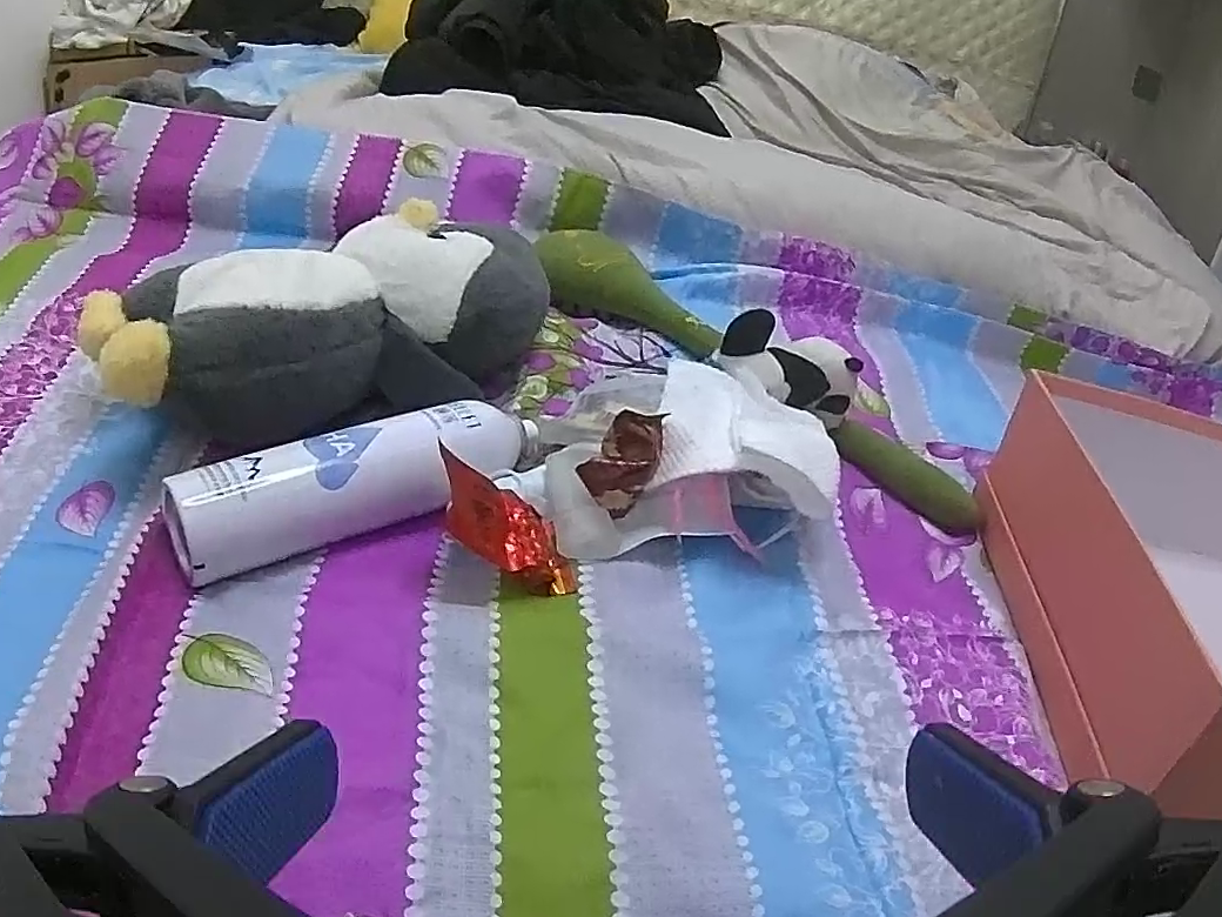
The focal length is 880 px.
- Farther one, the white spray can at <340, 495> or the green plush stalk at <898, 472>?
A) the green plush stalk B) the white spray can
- A)
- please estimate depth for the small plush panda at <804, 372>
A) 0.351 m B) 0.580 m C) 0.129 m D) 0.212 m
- B)
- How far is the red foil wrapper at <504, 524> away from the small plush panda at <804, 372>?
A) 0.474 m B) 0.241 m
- B)
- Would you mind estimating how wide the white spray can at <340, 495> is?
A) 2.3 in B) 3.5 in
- A)
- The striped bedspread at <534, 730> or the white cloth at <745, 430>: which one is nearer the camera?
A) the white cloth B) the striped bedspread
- B)
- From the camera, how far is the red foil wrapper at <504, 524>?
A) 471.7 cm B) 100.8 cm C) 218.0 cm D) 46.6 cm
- D)
